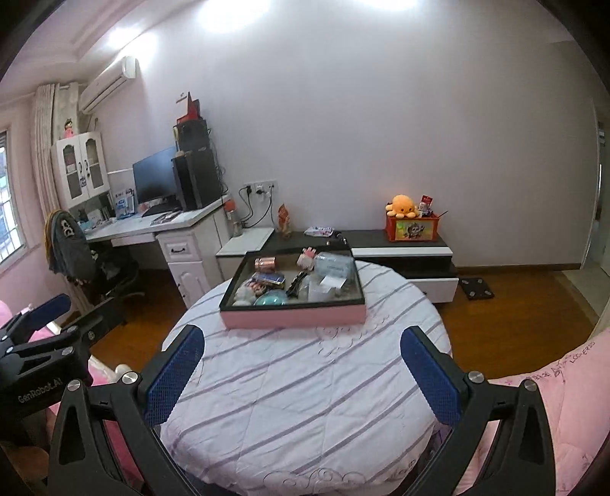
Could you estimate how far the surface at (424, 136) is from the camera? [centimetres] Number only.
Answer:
123
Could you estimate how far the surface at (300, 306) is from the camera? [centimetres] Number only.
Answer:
42
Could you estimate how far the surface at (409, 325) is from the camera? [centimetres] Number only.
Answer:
41
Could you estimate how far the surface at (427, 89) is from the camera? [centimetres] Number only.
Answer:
106
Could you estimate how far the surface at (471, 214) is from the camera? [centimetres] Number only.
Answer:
140
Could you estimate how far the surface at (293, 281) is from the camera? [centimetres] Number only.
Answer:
59
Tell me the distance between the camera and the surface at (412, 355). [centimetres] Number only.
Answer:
10
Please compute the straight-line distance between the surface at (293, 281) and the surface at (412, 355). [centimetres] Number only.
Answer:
49
